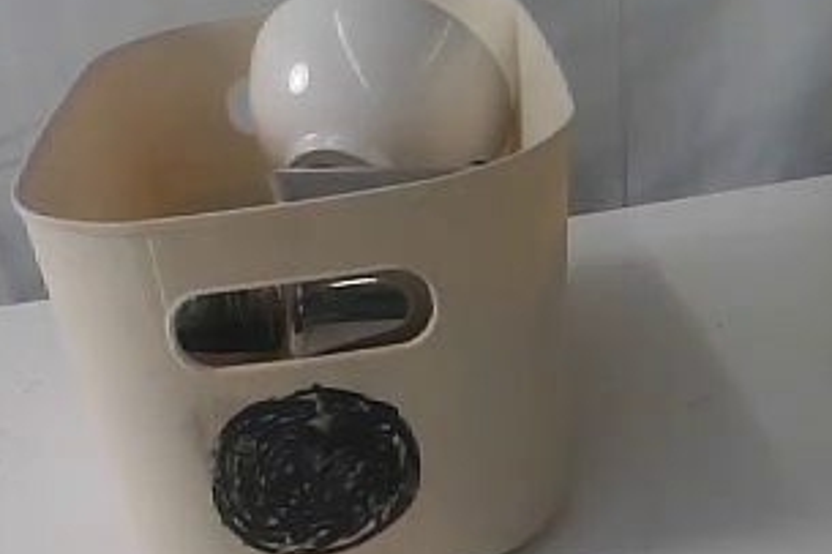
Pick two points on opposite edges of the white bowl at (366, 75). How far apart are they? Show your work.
True size ~ 10.0 cm
Edge pixels: (252, 73), (503, 78)
Size in the image = sqrt((503 - 252)**2 + (78 - 73)**2) = 251 px
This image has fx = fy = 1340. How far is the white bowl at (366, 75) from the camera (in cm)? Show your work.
Distance = focal length * true size / size in the image = 1340 * 10.0 / 251 = 53.4 cm
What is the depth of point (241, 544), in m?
0.446
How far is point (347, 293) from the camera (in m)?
0.413
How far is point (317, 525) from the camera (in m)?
0.438
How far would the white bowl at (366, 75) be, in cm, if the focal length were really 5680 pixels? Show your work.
Distance = focal length * true size / size in the image = 5680 * 10.0 / 251 = 226.3 cm
